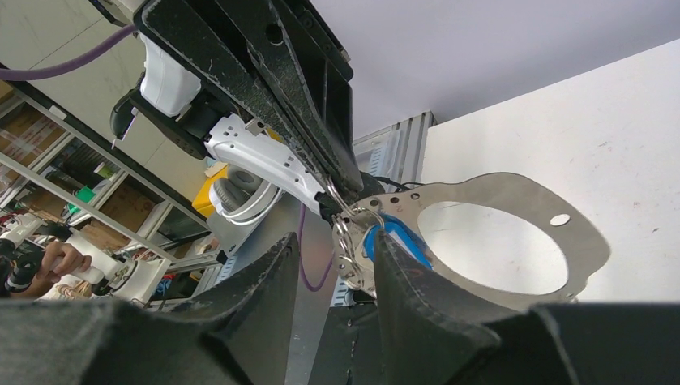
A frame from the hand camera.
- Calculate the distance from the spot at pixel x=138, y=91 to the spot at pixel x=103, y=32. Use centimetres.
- Around 248.0cm, point to point.
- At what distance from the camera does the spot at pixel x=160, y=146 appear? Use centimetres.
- That's 252.1cm.
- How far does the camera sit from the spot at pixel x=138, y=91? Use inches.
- Depth: 18.8in.
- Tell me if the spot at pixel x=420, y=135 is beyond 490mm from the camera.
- Yes
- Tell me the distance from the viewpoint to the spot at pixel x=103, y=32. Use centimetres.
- Depth: 234.8cm.
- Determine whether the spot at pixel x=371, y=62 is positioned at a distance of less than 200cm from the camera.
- Yes
